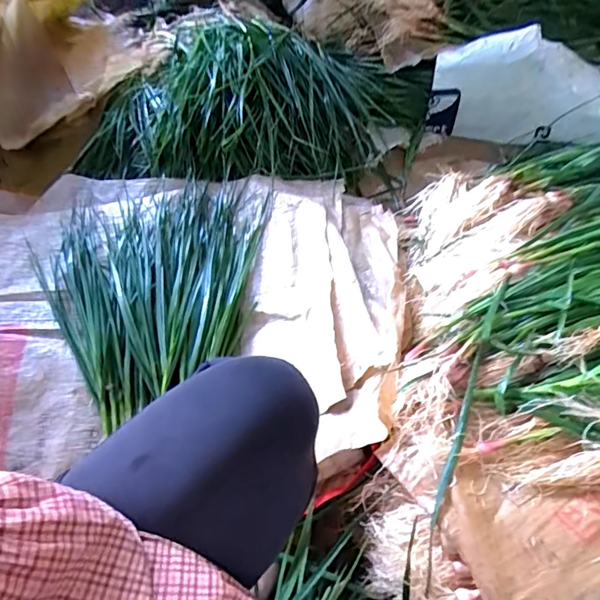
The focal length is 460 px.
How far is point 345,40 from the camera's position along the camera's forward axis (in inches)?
47.79

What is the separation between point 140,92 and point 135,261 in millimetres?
394

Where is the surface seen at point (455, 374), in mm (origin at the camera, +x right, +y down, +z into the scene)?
(181, 87, 538)

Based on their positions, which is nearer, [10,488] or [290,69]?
[10,488]

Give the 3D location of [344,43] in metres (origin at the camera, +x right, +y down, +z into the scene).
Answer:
(0.114, -0.672, 1.226)

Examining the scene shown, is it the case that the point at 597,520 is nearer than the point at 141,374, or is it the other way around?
the point at 597,520

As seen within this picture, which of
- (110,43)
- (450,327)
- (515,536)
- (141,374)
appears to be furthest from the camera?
(110,43)

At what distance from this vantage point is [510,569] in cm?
41.8

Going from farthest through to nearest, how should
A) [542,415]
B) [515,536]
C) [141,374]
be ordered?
[141,374] → [542,415] → [515,536]

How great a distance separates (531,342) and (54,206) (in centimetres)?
92.0

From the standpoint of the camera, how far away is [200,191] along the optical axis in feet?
3.19

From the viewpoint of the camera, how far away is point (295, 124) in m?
0.98

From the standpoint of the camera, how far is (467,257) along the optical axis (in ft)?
2.31

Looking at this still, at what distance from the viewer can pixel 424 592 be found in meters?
0.43

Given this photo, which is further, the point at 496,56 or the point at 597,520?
the point at 496,56

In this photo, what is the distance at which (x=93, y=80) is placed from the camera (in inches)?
45.10

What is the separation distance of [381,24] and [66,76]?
77.5cm

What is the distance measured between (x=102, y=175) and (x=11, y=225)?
214mm

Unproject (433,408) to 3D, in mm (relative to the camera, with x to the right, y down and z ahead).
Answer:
(149, 122, 514)

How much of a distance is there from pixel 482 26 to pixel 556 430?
110.6 cm

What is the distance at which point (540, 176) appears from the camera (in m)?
0.78

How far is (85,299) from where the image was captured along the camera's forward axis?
0.83 m

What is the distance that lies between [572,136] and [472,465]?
927mm
